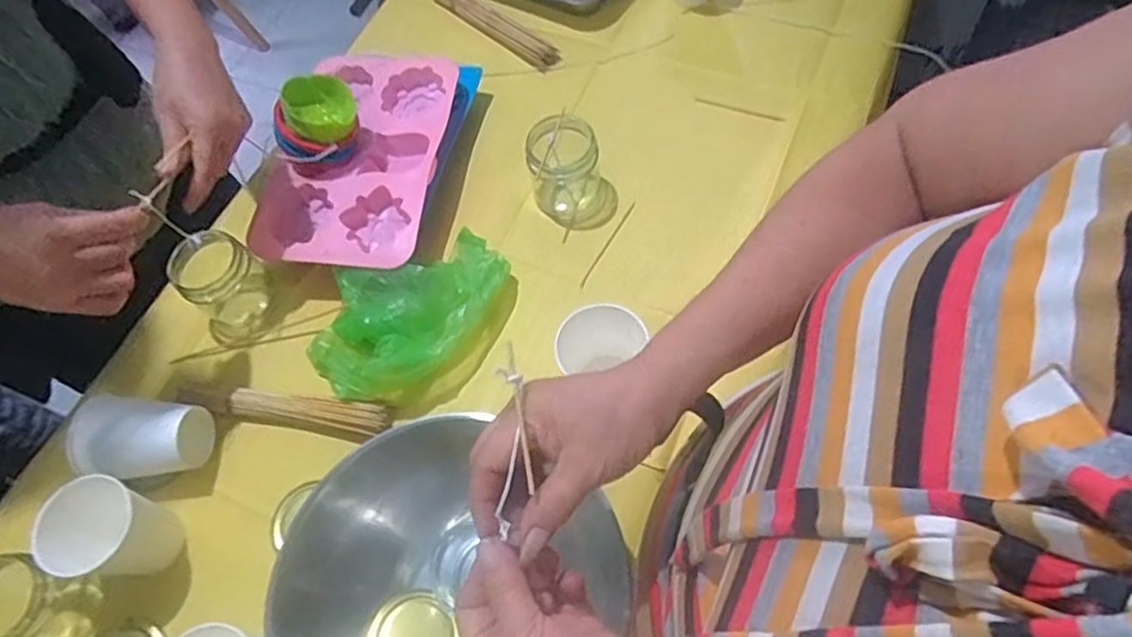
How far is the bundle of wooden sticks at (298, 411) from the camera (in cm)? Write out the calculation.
Opposite edges: (175, 396), (391, 422)
Physical size ≈ 19.6 cm
Apparent size = √((391 - 175)² + (422 - 396)²) = 218 px
Focal length ≈ 680 px
Depth = focal length · physical size / apparent size = 680 · 19.6 / 218 = 61.1 cm
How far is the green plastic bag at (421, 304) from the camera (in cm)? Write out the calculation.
Opposite edges: (308, 348), (505, 286)
Physical size ≈ 19.3 cm
Apparent size = √((505 - 308)² + (348 - 286)²) = 207 px
Depth = focal length · physical size / apparent size = 680 · 19.3 / 207 = 63.4 cm
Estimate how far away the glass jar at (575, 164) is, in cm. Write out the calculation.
Opposite edges: (547, 116), (588, 230)
Physical size ≈ 12.0 cm
Apparent size = √((588 - 547)² + (230 - 116)²) = 121 px
Depth = focal length · physical size / apparent size = 680 · 12.0 / 121 = 67.4 cm
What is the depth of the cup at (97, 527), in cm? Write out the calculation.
Opposite edges: (30, 533), (184, 526)
Physical size ≈ 12.4 cm
Apparent size = √((184 - 30)² + (533 - 526)²) = 154 px
Depth = focal length · physical size / apparent size = 680 · 12.4 / 154 = 54.8 cm
